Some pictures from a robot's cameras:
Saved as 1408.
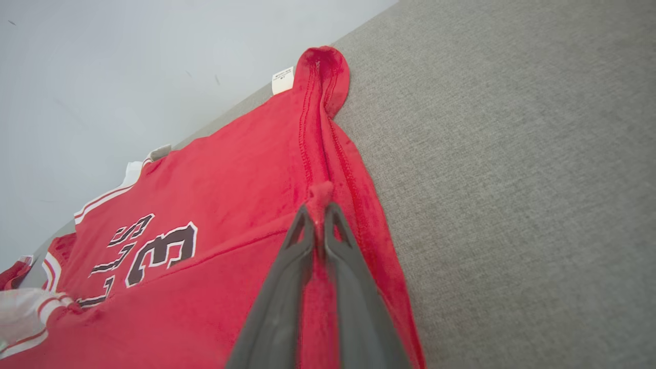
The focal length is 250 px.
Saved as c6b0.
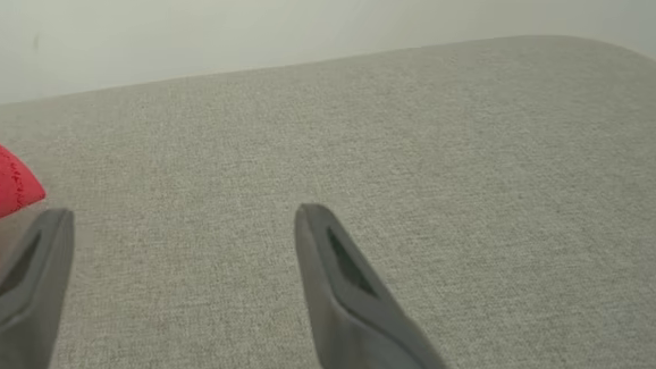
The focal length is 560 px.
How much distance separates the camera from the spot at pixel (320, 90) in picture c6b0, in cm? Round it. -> ~38 cm
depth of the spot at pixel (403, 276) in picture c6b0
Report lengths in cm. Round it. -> ~22 cm
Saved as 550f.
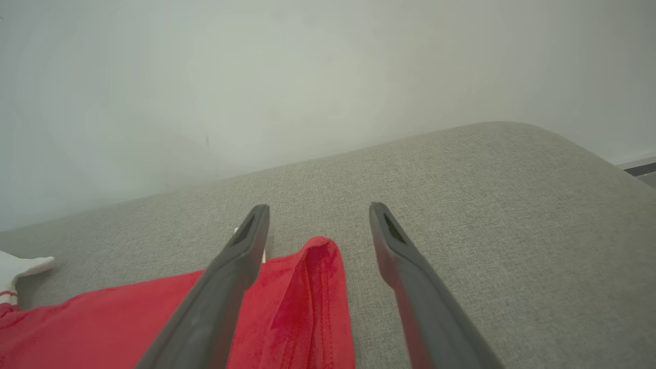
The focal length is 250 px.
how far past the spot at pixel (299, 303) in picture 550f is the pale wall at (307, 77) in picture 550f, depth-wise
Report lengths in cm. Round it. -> ~24 cm
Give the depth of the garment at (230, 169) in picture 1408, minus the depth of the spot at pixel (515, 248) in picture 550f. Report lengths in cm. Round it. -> 5 cm
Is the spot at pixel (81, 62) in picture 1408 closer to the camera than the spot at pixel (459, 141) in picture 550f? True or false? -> False
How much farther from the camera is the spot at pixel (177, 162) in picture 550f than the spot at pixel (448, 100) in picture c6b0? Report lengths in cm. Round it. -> 12 cm
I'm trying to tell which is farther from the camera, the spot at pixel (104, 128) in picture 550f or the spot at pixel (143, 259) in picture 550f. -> The spot at pixel (104, 128) in picture 550f
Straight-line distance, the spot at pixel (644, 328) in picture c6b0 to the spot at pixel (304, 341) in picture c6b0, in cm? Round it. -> ~11 cm
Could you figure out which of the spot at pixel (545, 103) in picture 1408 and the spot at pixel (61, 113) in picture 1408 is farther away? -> The spot at pixel (61, 113) in picture 1408
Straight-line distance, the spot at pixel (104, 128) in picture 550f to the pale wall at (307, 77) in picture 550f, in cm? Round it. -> ~36 cm
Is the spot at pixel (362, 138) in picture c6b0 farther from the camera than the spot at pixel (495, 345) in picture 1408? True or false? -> True
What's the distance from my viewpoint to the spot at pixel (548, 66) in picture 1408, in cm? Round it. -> ~14 cm
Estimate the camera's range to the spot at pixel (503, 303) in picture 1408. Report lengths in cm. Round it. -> ~10 cm
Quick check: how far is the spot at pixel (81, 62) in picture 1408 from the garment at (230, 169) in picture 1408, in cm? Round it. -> ~44 cm
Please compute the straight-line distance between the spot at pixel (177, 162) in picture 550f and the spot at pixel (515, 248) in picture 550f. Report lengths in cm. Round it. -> ~53 cm
